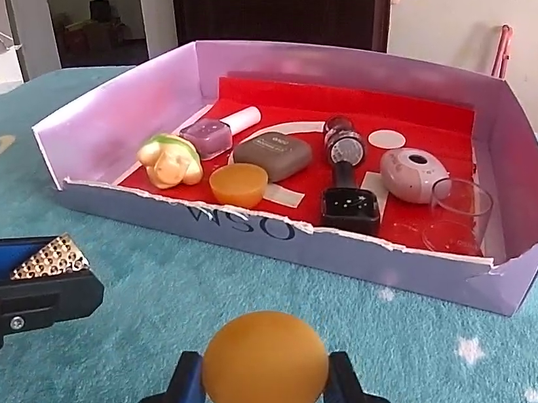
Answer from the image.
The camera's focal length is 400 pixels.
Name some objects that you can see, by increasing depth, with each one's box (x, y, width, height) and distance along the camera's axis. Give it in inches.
pink oval device: [380, 147, 69, 57], 9.5 in
clear glass cup: [422, 178, 71, 78], 9.7 in
orange cup: [209, 163, 60, 46], 9.7 in
purple bottle: [180, 107, 81, 54], 11.9 in

